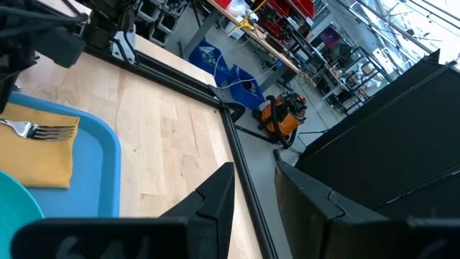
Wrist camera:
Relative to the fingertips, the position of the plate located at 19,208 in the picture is lower.
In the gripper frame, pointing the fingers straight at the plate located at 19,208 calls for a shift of 0.237 metres to the left and 0.108 metres down.
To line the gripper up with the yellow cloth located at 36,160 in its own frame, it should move 0.266 metres to the left and 0.086 metres down.
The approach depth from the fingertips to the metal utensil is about 0.198 metres.
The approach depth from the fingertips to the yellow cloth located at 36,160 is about 0.170 metres.
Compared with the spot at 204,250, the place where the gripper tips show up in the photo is higher.
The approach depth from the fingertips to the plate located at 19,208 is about 0.103 metres.
